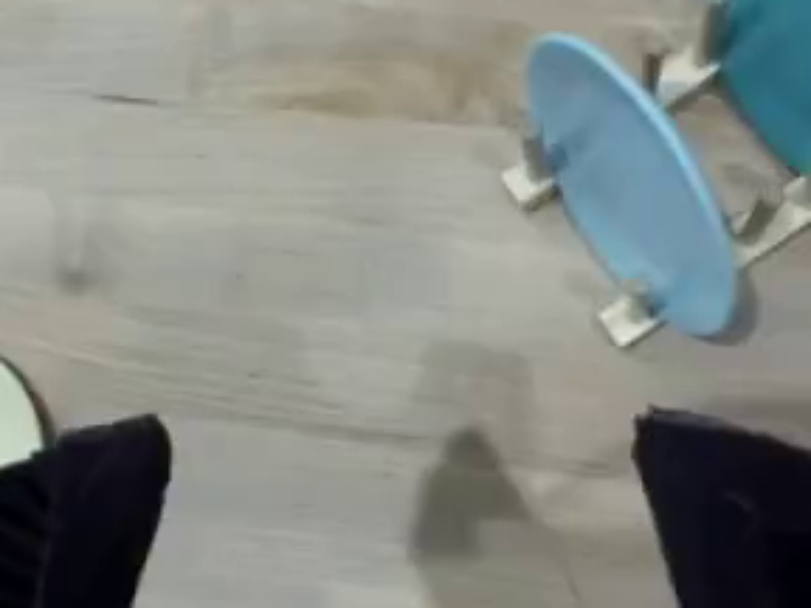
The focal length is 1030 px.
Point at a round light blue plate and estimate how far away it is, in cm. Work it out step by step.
Position in the image: (643, 206)
Edges: (544, 41), (718, 330)
Size in pixels = √((718 − 544)² + (330 − 41)²) = 337 px
Real size ≈ 10.9 cm
Depth = focal length × real size ÷ size in pixels = 1030 × 10.9 ÷ 337 = 33.3 cm
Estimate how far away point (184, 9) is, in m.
0.458
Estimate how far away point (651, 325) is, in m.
0.391
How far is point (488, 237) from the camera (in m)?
0.422
